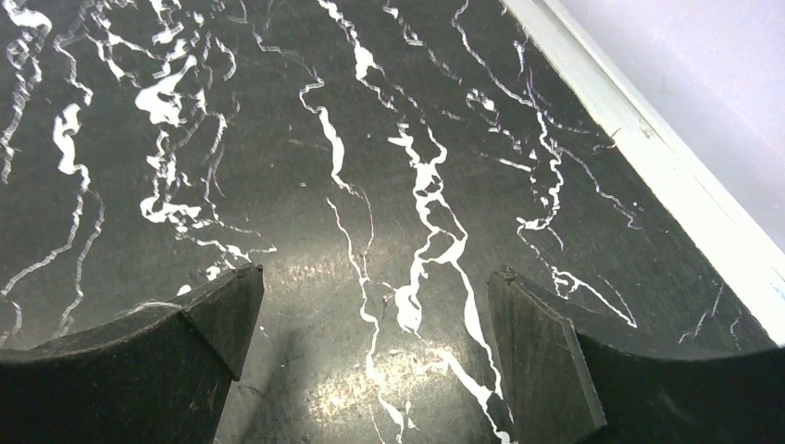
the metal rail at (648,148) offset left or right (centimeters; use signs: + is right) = 15.1
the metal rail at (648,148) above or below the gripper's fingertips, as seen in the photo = above
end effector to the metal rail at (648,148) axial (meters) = 0.091
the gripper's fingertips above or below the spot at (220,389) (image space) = above
